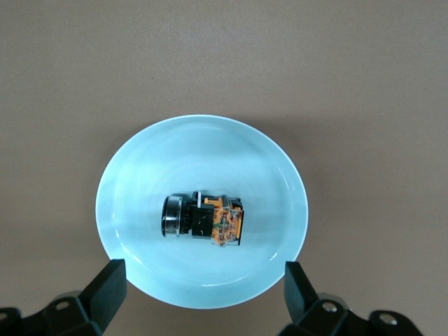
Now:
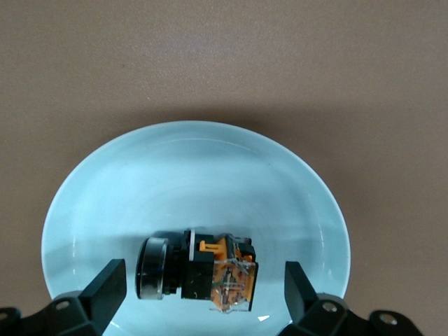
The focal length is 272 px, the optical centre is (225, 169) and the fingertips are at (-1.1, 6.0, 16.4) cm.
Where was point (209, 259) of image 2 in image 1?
[211, 207]
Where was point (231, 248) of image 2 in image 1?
[226, 202]
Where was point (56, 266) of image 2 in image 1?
[104, 215]
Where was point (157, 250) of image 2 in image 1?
[175, 204]
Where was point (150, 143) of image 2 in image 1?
[169, 131]
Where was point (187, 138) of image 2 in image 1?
[196, 127]
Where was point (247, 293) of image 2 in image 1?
[236, 232]
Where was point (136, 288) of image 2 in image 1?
[162, 229]
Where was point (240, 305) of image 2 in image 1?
[232, 241]
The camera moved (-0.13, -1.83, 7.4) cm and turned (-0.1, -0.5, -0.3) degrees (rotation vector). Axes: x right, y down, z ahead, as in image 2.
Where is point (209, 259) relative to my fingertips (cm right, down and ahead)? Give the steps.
Same point in image 1: (211, 207)
Lens distortion: small
Corrected for the turn = (211, 207) rotated by (0.1, 0.5, 0.3) degrees = (213, 206)
Parallax in y = 206 - 259 = -53 px
Pixels from centre = 206 - 169 = 37 px
Depth = (focal length * move down - pixels from centre * move ahead) / parallax = (272 * (-1.83) - 37 * 7.4) / (-53) = (-497.76 - 273.8) / (-53) = -771.56 / (-53) = 14.6 cm
Right of the camera = (x - centre x) * depth / focal length = (209 - 225) * 14.6 / 272 = -0.9 cm
Down from the camera = (y - centre y) * depth / focal length = (259 - 169) * 14.6 / 272 = 4.8 cm
From the fingertips = (right, down, depth) - fingertips = (-0.9, 4.8, 14.6) - (-1.1, 6.0, 16.4) = (0.2, -1.2, -1.8) cm
Would the fingertips close on that exact spot? maybe
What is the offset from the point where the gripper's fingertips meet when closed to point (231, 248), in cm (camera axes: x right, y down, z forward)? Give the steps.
Same point in image 1: (226, 202)
Lens distortion: small
Corrected for the turn = (226, 202) rotated by (0.1, 0.5, 0.3) degrees = (228, 202)
Parallax in y = 202 - 248 = -46 px
Pixels from centre = 202 - 169 = 33 px
Depth = (focal length * move down - pixels from centre * move ahead) / parallax = (272 * (-1.83) - 33 * 7.4) / (-46) = (-497.76 - 244.2) / (-46) = -741.96 / (-46) = 16.1 cm
Right of the camera = (x - centre x) * depth / focal length = (231 - 225) * 16.1 / 272 = 0.4 cm
Down from the camera = (y - centre y) * depth / focal length = (248 - 169) * 16.1 / 272 = 4.7 cm
From the fingertips = (right, down, depth) - fingertips = (0.4, 4.7, 16.1) - (-1.1, 6.0, 16.4) = (1.5, -1.3, -0.3) cm
Would the fingertips close on that exact spot? maybe
